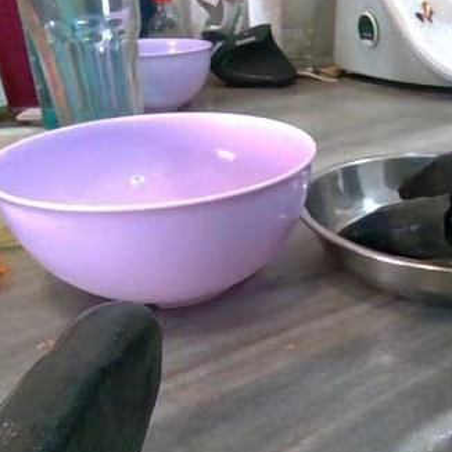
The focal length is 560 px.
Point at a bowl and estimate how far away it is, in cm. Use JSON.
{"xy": [158, 210], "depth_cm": 19.3}
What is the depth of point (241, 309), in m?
0.255
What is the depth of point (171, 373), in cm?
21.7
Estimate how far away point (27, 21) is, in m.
0.372
